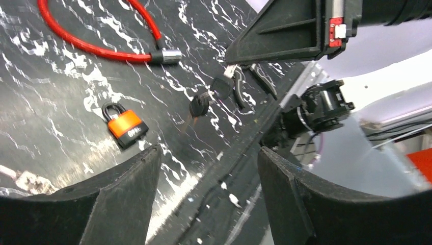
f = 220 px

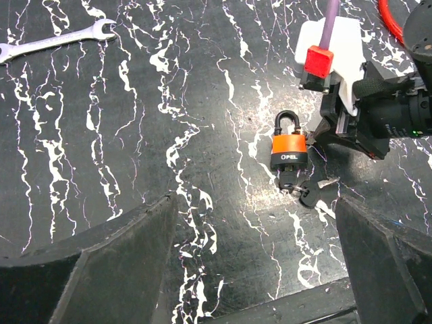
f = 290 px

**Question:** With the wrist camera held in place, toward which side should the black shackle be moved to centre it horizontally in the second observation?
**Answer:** Left

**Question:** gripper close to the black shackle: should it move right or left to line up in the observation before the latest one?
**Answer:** Left

